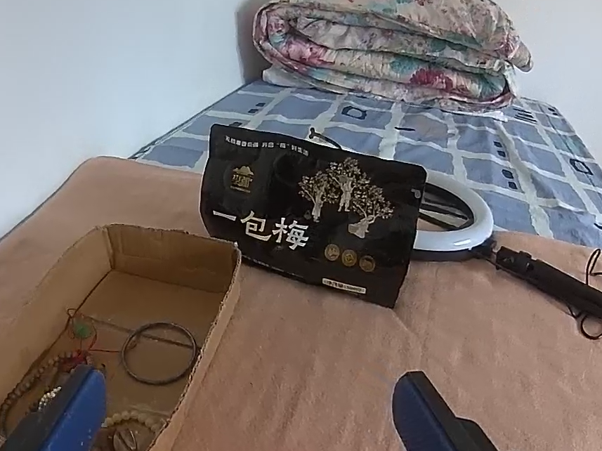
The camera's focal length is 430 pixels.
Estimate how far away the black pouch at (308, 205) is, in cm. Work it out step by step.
Actual size ≈ 14.5 cm
Endpoints: (291, 279), (323, 145)
Size in the image = √((323 - 291)² + (279 - 145)²) = 138 px
Depth = focal length × actual size / size in the image = 430 × 14.5 / 138 = 45.2 cm
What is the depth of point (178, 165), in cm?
73.9
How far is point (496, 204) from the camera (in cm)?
62.2
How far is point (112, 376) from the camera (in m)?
0.363
